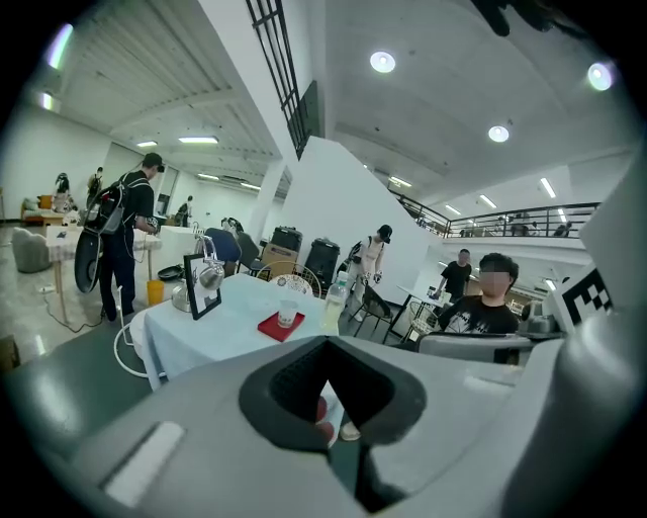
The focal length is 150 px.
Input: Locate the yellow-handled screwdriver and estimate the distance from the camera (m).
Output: I can't spot any yellow-handled screwdriver.
Input: how far away is the point at (262, 282) from the camera in this shot
Output: 0.85 m.
Input: What is the direct line distance between the point at (373, 327) and the point at (392, 288)?
Output: 1.64 m.
